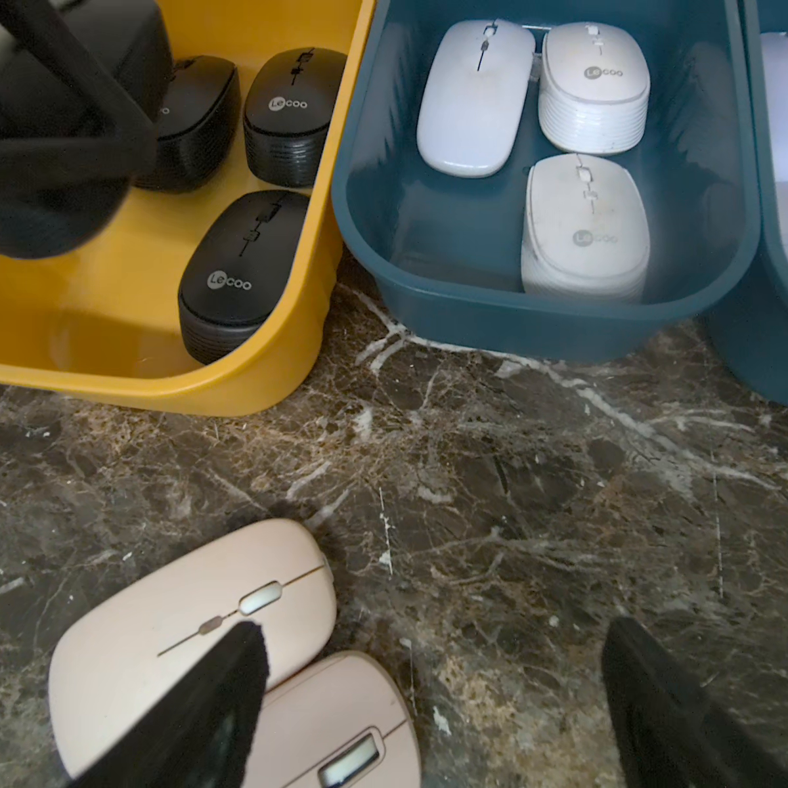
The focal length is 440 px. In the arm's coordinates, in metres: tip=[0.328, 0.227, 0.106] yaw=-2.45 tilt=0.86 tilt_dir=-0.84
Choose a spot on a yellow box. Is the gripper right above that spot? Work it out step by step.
Yellow box: pixel (66, 324)
Where the gripper would land: (447, 617)
Gap right in the image ≈ -0.197 m
Gap up in the image ≈ 0.128 m
Image right, in the arm's axes = (cos(yaw), sin(yaw)) = (cos(-2.45), sin(-2.45)) = (-0.770, -0.638)
Image up, in the arm's axes = (-sin(yaw), cos(yaw)) = (0.638, -0.770)
Move = gap right × image right + gap up × image up = -0.197 × (-0.770, -0.638) + 0.128 × (0.638, -0.770) = (0.233, 0.027) m
Goal = tip + move = (0.328, 0.227) + (0.233, 0.027) = (0.561, 0.254) m
Length of the move = √(0.233² + 0.027²) = 0.235 m
Lined up (within 0.02 m)? 0.235 ≥ 0.02, so no
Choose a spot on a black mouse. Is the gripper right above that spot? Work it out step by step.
Black mouse: pixel (289, 102)
Where the gripper would land: (447, 617)
Gap right in the image ≈ -0.082 m
Gap up in the image ≈ 0.234 m
Image right, in the arm's axes = (cos(yaw), sin(yaw)) = (cos(-2.45), sin(-2.45)) = (-0.770, -0.638)
Image up, in the arm's axes = (-sin(yaw), cos(yaw)) = (0.638, -0.770)
Move = gap right × image right + gap up × image up = -0.082 × (-0.770, -0.638) + 0.234 × (0.638, -0.770) = (0.212, -0.128) m
Goal = tip + move = (0.328, 0.227) + (0.212, -0.128) = (0.540, 0.099) m
Length of the move = √(0.212² + (-0.128)²) = 0.248 m
Lined up (within 0.02 m)? 0.248 ≥ 0.02, so no
